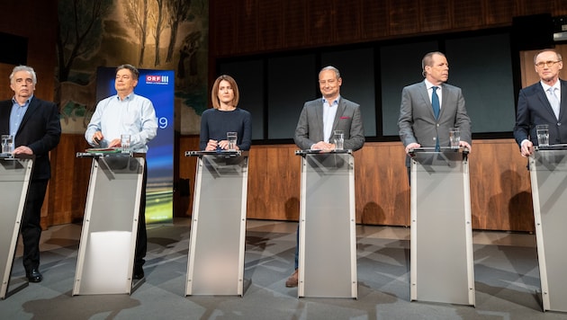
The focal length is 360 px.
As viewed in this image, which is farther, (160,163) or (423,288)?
(160,163)

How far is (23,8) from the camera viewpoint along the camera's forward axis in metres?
5.66

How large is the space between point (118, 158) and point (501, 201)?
5327mm

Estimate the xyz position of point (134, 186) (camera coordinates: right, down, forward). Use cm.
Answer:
(-116, 21, 281)

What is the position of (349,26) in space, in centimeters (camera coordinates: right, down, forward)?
(117, -237, 642)

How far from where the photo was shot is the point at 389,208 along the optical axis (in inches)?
238

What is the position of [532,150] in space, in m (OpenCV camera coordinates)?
(1.75, -0.07, 2.54)

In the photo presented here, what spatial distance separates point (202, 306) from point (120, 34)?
6.45m

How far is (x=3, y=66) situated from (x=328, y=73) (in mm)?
5206

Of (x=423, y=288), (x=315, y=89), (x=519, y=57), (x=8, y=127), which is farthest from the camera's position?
(x=315, y=89)

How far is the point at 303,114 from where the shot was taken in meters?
3.12

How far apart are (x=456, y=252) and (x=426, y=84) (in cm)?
132

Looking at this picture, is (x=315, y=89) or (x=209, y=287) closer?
(x=209, y=287)

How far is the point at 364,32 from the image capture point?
20.7ft

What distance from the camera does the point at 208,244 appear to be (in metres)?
2.67

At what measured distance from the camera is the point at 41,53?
232 inches

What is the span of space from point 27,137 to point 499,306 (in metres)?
3.95

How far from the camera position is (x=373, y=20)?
627 cm

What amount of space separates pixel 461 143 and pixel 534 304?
3.98 ft

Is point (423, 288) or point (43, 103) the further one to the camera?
point (43, 103)

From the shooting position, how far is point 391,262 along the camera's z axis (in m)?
3.71

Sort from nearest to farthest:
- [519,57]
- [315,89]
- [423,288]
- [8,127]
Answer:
[423,288], [8,127], [519,57], [315,89]

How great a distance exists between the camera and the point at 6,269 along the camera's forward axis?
8.84ft
